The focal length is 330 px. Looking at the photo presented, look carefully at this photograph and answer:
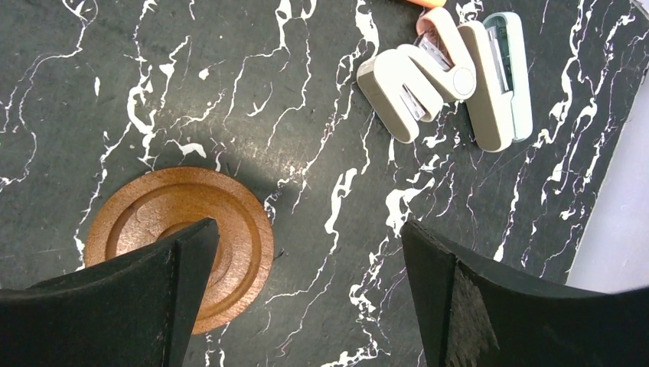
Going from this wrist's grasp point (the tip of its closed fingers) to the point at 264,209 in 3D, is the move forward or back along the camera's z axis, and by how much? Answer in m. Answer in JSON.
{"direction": "forward", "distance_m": 0.082}

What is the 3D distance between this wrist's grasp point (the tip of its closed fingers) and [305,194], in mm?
93

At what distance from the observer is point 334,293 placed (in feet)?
0.848

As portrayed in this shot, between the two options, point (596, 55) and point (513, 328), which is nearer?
point (513, 328)

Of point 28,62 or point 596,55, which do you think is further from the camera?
point 596,55

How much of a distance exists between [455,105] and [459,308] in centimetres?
22.7

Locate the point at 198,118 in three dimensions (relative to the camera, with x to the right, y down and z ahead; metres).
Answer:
(-0.080, -0.044, 0.210)

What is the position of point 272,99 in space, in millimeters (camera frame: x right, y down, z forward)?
(-36, -59, 224)

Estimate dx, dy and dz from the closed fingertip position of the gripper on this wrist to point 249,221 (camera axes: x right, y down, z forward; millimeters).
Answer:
(-42, 5, 70)

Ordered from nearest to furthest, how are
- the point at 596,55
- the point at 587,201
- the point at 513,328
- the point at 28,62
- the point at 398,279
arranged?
the point at 513,328 < the point at 28,62 < the point at 398,279 < the point at 596,55 < the point at 587,201

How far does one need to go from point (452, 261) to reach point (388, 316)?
20.7 centimetres

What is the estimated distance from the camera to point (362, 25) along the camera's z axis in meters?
0.241

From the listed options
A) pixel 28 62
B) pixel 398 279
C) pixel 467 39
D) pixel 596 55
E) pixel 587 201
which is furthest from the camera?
pixel 587 201

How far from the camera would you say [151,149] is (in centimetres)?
20.2

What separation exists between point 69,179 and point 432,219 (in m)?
0.259

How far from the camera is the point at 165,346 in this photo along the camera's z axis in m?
0.101

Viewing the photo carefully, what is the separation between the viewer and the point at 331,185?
0.247 m

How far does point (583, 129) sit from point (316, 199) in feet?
0.973

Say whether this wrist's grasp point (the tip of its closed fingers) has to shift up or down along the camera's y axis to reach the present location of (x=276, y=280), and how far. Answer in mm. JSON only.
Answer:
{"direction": "down", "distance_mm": 51}

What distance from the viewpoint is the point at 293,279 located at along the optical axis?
24.5cm

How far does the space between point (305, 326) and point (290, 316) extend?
1.5cm

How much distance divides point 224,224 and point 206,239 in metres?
0.080

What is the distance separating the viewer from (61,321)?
0.061 metres

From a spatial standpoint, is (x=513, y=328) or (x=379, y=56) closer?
(x=513, y=328)

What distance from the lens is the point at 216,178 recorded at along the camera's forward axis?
207 millimetres

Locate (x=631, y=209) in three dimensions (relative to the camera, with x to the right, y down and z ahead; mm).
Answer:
(338, 25, 363)

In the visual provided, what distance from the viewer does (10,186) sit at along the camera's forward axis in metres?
0.180
